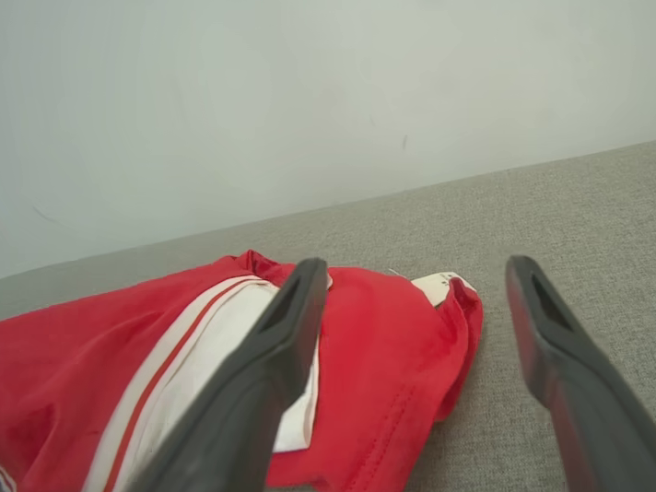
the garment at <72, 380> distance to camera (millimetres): 245
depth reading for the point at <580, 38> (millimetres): 432
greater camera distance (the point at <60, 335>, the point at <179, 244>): point at <179, 244>
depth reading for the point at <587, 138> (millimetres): 486
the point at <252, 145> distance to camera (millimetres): 608
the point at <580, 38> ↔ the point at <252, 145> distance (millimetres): 411
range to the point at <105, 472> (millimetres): 224
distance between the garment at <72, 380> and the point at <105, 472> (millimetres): 47
